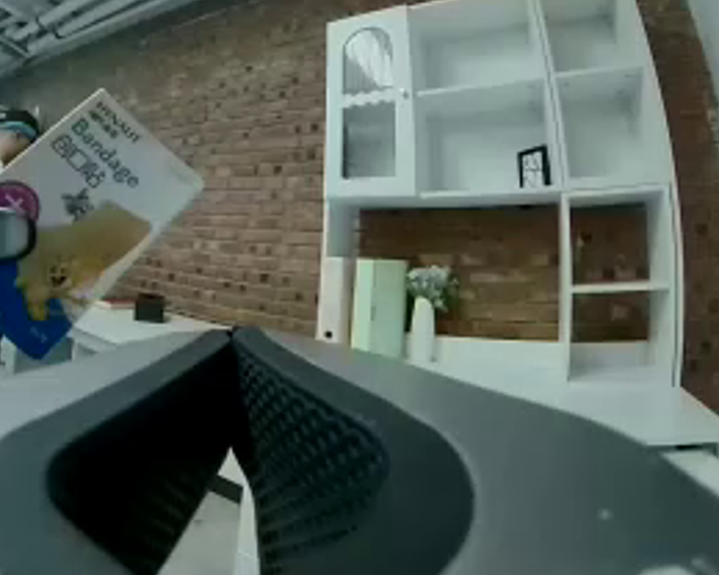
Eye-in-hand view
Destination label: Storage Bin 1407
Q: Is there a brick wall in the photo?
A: Yes, there is.
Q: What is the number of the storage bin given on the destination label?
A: The storage bin number is 1407.
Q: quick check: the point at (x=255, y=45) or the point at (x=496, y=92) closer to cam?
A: The point at (x=496, y=92).
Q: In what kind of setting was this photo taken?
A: An indoor room with white furniture.
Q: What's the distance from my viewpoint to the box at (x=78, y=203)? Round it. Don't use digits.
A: Nineteen centimetres.
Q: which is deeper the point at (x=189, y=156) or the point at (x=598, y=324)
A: The point at (x=189, y=156).
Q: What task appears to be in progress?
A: A gripper appears to be operating near a white desk and shelving unit, although its exact task is unclear.
